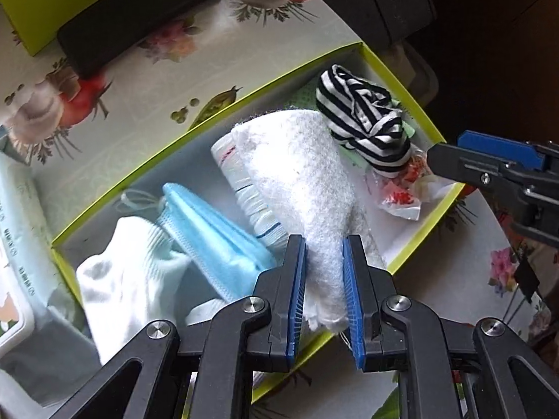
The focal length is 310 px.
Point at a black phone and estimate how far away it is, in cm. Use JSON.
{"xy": [127, 14], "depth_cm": 21.3}
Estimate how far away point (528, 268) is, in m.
0.28
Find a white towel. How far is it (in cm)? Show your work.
Position in the image: (288, 150)
Edges: (285, 229), (358, 200)
Size in the image = √((358 − 285)² + (229 − 200)²) = 79 px
Physical size ≈ 3.4 cm
Depth = focal length × physical size ÷ size in the image = 310 × 3.4 ÷ 79 = 13.3 cm
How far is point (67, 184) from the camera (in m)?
0.17
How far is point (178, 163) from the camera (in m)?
0.18
